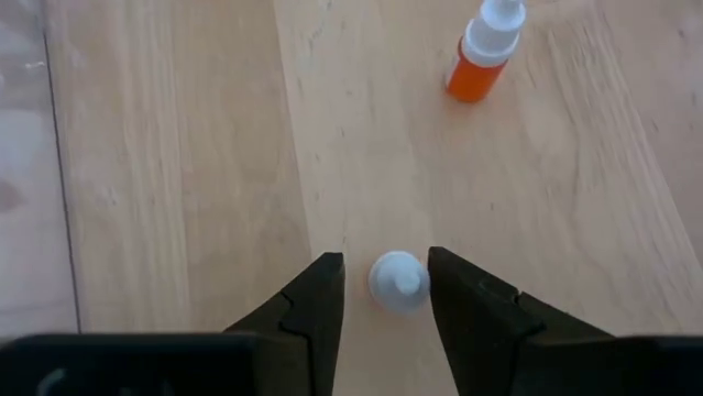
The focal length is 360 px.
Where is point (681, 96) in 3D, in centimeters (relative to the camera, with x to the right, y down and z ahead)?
(13.6, -4.2, 14.5)

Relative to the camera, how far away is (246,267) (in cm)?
13.5

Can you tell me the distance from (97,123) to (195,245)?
0.236 feet

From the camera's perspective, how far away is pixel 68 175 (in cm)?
14.7

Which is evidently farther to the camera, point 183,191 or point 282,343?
point 183,191

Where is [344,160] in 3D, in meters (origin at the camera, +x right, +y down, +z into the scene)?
(-0.003, -0.015, 0.144)

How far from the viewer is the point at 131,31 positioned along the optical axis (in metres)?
0.164

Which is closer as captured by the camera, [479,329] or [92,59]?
[479,329]

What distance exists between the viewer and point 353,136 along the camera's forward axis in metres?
0.147

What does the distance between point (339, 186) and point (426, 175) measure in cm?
3.5

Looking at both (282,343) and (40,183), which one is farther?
(40,183)

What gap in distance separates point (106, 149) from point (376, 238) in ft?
0.393

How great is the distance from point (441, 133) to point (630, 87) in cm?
8.2

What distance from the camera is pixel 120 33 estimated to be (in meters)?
0.164

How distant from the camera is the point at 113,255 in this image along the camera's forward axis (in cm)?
13.8

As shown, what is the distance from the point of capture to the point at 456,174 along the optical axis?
14.1 centimetres

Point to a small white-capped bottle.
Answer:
(397, 282)

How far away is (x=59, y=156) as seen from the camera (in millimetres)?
149

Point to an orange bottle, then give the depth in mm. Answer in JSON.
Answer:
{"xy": [482, 54], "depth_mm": 119}
